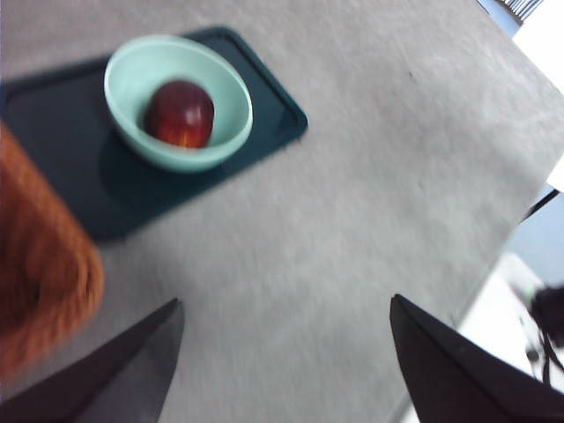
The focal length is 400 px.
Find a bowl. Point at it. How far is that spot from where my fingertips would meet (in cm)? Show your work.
Where the fingertips would meet: pixel (291, 308), depth: about 12.3 cm
Bowl: pixel (226, 83), depth: about 37.8 cm
Ahead = object depth - fingertip depth = 37.8 - 12.3 = 25.5 cm
Right of the fingertips: about -6.0 cm
Down from the fingertips: about -15.1 cm
Distance = sqrt(ahead^2 + right^2 + down^2) = sqrt(25.5^2 + (-6.0)^2 + (-15.1)^2) = 30.2 cm
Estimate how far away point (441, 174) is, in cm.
52.6
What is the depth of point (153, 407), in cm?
10.2
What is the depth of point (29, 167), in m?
0.255
